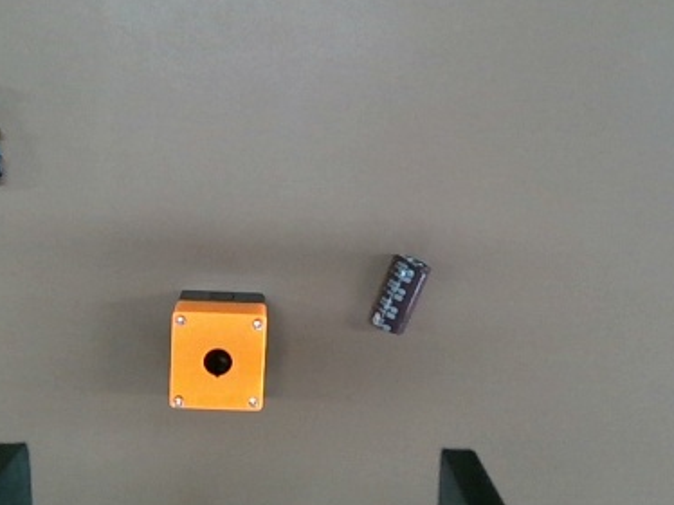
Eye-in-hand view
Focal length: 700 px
Prompt: To center the gripper on the small dark component at (404, 280), go left or right? Tell me briefly.
Response: right

Prompt: What depth would a depth sensor at the camera report for the orange box at (217, 327)? Tell me briefly.
Response: About 53.5cm.

Prompt: How far must you still advance to be level with the small dark component at (404, 280)? Tell me briefly.
Response: Around 40.9cm forward.

Prompt: Determine whether the gripper is lined up with the orange box at (217, 327) to a tolerance of 3cm. Yes or no?
Response: no

